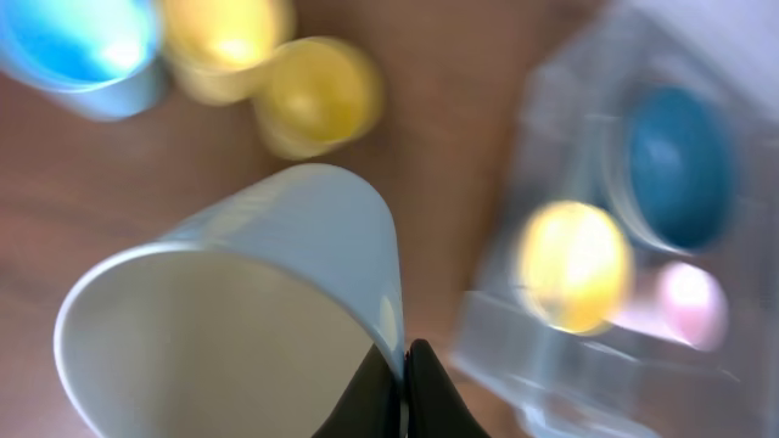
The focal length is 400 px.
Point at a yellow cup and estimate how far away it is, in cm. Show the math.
Position in the image: (320, 97)
Endpoints: (300, 40), (334, 147)
Apparent size = √((334 - 300)² + (147 - 40)²) = 112 px
True size ≈ 7.9 cm
Distance from the camera = focal length · true size / apparent size = 400 · 7.9 / 112 = 28.2 cm
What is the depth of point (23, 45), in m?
0.225
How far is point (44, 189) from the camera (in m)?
0.278
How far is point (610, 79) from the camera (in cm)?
43.5
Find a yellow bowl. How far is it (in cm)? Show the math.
Position in the image: (575, 254)
Endpoints: (549, 323), (597, 208)
Apparent size = √((597 - 549)² + (323 - 208)²) = 125 px
True size ≈ 12.0 cm
Distance from the camera = focal length · true size / apparent size = 400 · 12.0 / 125 = 38.4 cm
